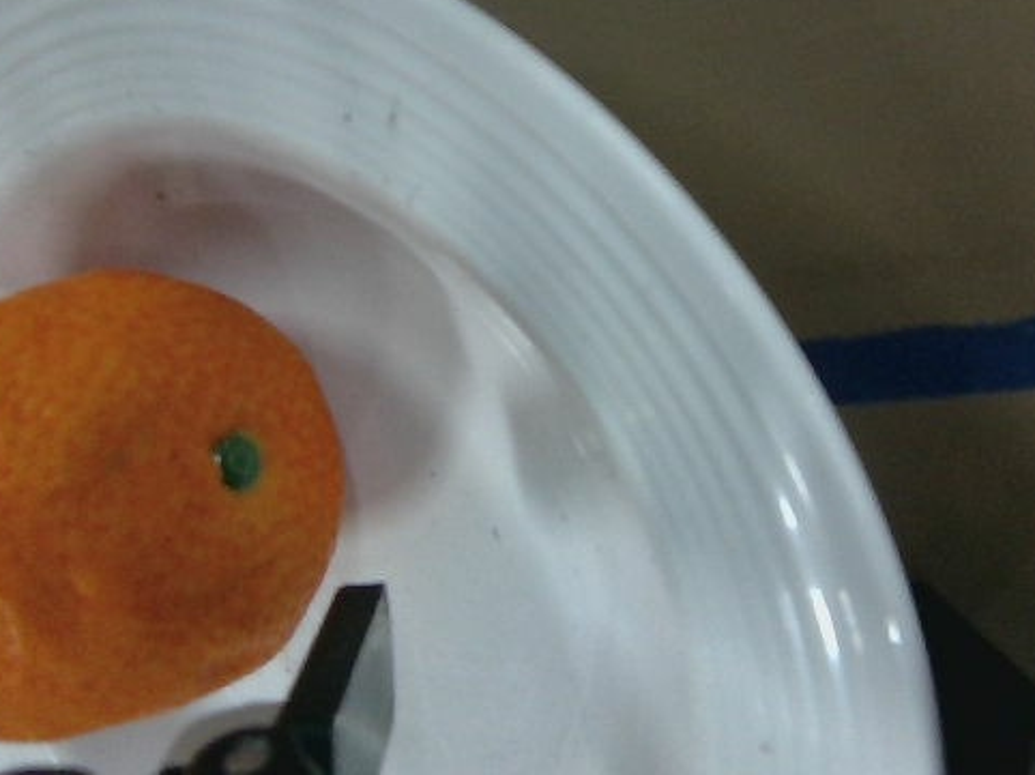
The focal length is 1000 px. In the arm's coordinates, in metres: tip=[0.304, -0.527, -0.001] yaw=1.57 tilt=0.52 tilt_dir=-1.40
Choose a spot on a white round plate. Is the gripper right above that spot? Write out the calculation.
White round plate: at (531, 232)
Going straight down, the gripper lands at: (629, 619)
Gap right in the picture: about 0.002 m
Gap up in the picture: about 0.068 m
Picture right, in the arm's axes = (cos(yaw), sin(yaw)) = (cos(1.57), sin(1.57)) = (0.001, 1.000)
Picture up, in the arm's axes = (-sin(yaw), cos(yaw)) = (-1.000, 0.001)
Move = gap right * picture right + gap up * picture up = 0.002 * (0.001, 1.000) + 0.068 * (-1.000, 0.001) = (-0.068, 0.002) m
New position = tip + move = (0.304, -0.527) + (-0.068, 0.002) = (0.236, -0.525) m
Length of the move = sqrt((-0.068)^2 + 0.002^2) = 0.068 m
Lined up (within 0.02 m)? 0.068 >= 0.02, so no
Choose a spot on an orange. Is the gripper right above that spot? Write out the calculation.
Orange: at (106, 479)
Going straight down, the gripper lands at: (629, 619)
Gap right in the picture: about -0.052 m
Gap up in the picture: about 0.035 m
Picture right, in the arm's axes = (cos(yaw), sin(yaw)) = (cos(1.57), sin(1.57)) = (0.001, 1.000)
Picture up, in the arm's axes = (-sin(yaw), cos(yaw)) = (-1.000, 0.001)
Move = gap right * picture right + gap up * picture up = -0.052 * (0.001, 1.000) + 0.035 * (-1.000, 0.001) = (-0.035, -0.052) m
New position = tip + move = (0.304, -0.527) + (-0.035, -0.052) = (0.269, -0.579) m
Length of the move = sqrt((-0.035)^2 + (-0.052)^2) = 0.063 m
Lined up (within 0.02 m)? 0.063 >= 0.02, so no
